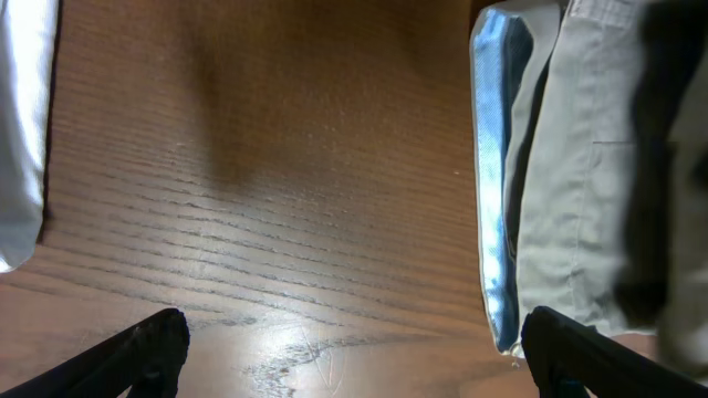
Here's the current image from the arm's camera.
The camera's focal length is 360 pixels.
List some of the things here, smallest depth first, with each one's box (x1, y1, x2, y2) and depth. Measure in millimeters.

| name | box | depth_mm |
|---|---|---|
| white cloth | [0, 0, 59, 272] | 139 |
| white cloth | [517, 0, 644, 335] | 217 |

